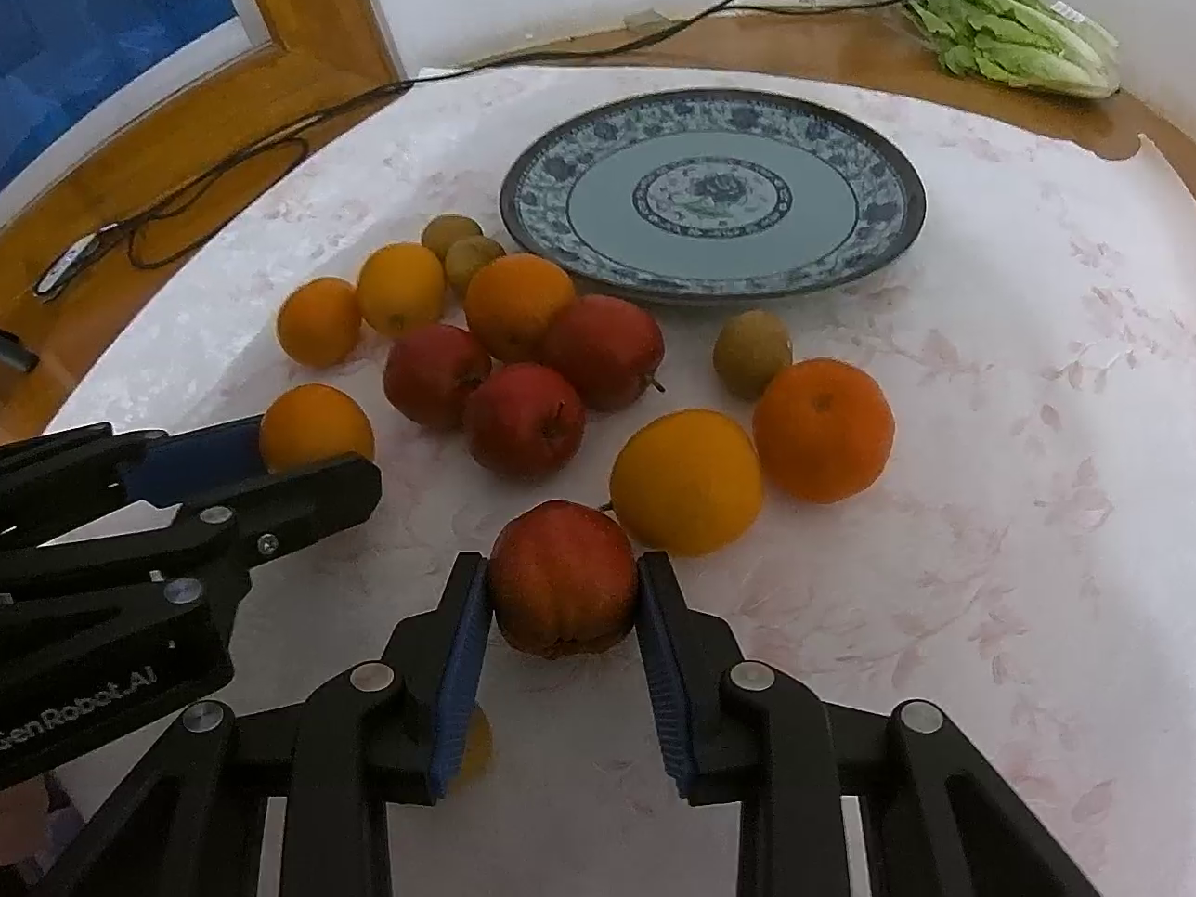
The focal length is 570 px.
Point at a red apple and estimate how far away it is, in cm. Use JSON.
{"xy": [526, 416], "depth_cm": 14.1}
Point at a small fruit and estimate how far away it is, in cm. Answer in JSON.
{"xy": [825, 421], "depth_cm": 12.1}
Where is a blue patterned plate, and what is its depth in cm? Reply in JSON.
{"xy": [701, 194], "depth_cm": 22.4}
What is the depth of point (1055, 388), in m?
0.14
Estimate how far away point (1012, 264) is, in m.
0.17
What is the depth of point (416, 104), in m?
0.39
